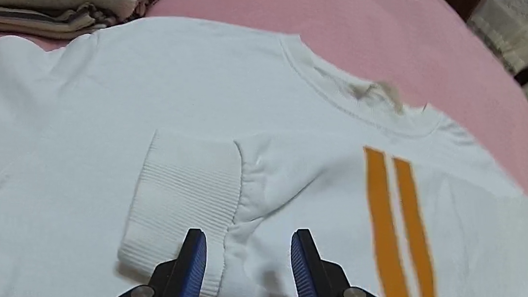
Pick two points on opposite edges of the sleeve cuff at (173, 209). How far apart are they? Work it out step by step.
Physical span ≈ 4.9 cm
Opposite edges: (132, 200), (232, 223)
Span in pixels = √((232 - 132)² + (223 - 200)²) = 103 px
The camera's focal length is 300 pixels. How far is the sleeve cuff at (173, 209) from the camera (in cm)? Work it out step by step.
Depth = focal length · physical span / span in pixels = 300 · 4.9 / 103 = 14.3 cm
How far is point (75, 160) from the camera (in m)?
0.14
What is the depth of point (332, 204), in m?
0.17
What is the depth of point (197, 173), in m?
0.15
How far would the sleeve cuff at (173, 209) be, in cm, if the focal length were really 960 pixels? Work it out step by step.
Depth = focal length · physical span / span in pixels = 960 · 4.9 / 103 = 45.7 cm
